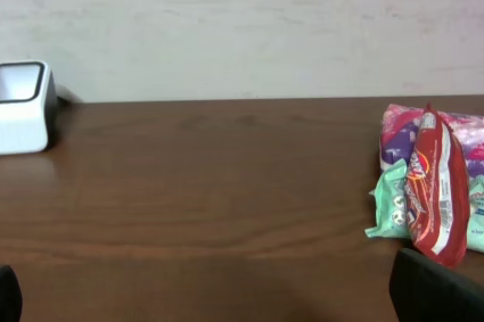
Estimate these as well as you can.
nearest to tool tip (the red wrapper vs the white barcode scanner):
the red wrapper
